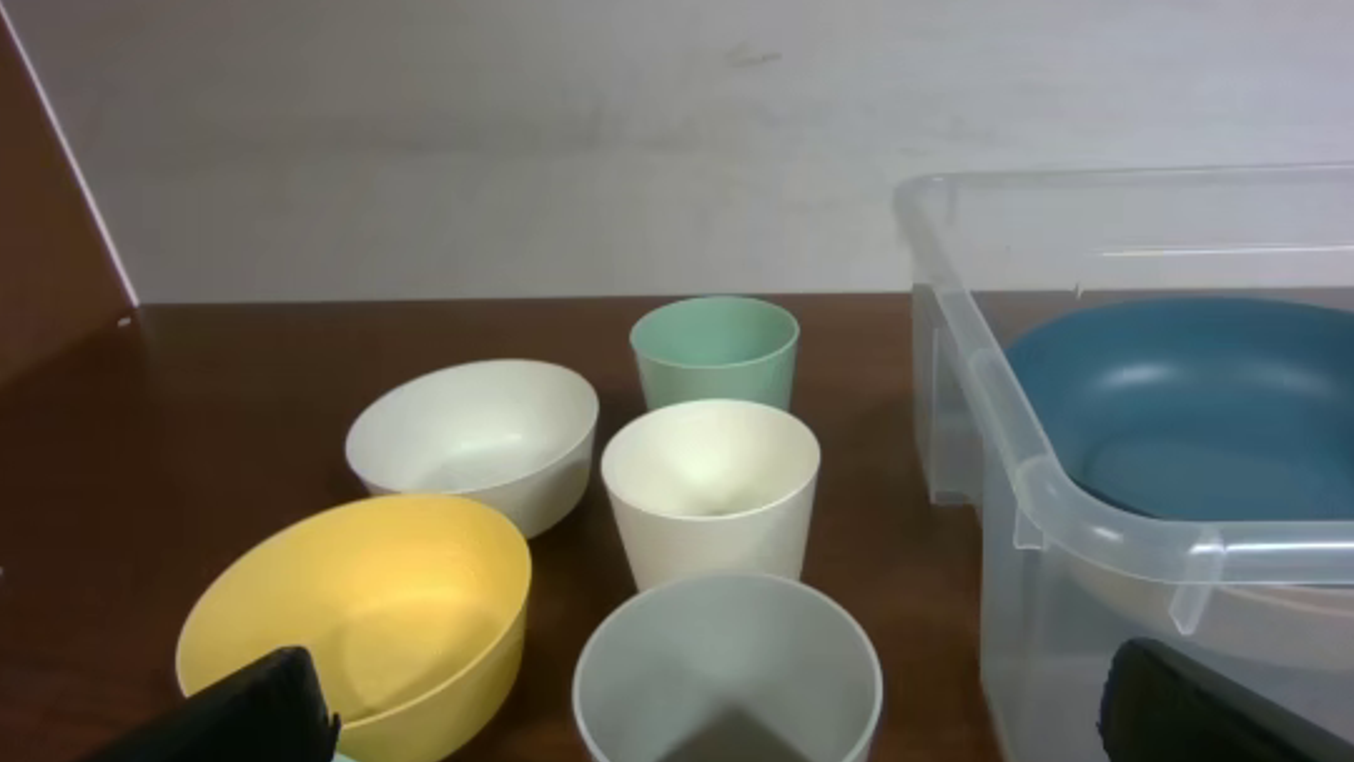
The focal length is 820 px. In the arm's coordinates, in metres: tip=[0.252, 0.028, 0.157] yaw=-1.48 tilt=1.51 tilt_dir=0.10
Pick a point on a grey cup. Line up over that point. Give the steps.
Grey cup: at (730, 700)
Where the gripper would land: below the picture
Gap right in the picture ≈ -0.004 m
Gap up in the picture ≈ 0.111 m
Picture right, in the arm's axes = (cos(yaw), sin(yaw)) = (cos(-1.48), sin(-1.48)) = (0.091, -0.996)
Picture up, in the arm's axes = (-sin(yaw), cos(yaw)) = (0.996, 0.091)
Move = gap right * picture right + gap up * picture up = -0.004 * (0.091, -0.996) + 0.111 * (0.996, 0.091) = (0.110, 0.014) m
New position = tip + move = (0.252, 0.028) + (0.110, 0.014) = (0.362, 0.042) m
Distance to move = sqrt(0.110^2 + 0.014^2) = 0.111 m
Lined up to begin with (within 0.02 m)? 0.111 >= 0.02, so no
